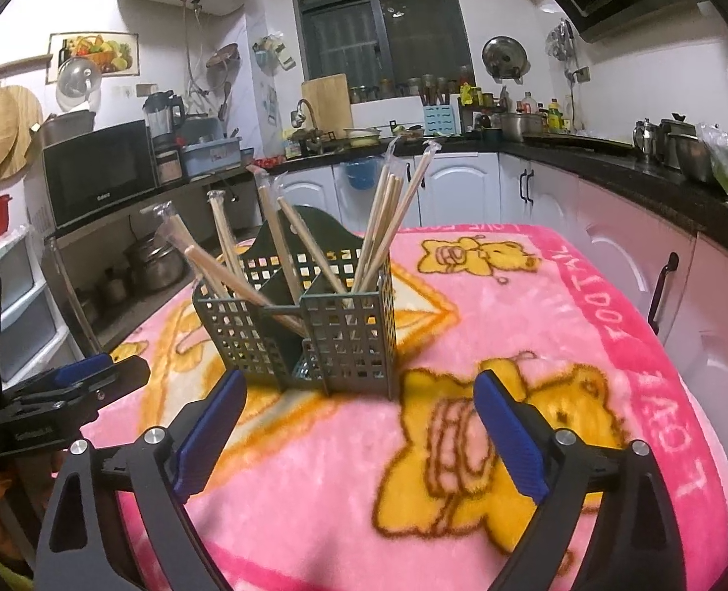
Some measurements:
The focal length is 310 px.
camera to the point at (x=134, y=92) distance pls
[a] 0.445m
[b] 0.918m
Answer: b
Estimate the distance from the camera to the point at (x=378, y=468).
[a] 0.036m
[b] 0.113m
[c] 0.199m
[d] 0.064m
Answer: c
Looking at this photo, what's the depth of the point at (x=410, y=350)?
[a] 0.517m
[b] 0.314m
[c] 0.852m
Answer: b
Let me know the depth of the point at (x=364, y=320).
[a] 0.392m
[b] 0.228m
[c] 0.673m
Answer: b
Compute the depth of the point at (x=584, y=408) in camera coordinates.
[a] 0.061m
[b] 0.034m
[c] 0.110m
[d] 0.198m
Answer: d
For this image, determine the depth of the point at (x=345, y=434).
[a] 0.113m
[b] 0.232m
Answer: b
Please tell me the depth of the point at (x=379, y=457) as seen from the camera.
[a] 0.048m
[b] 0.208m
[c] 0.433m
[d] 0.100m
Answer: b
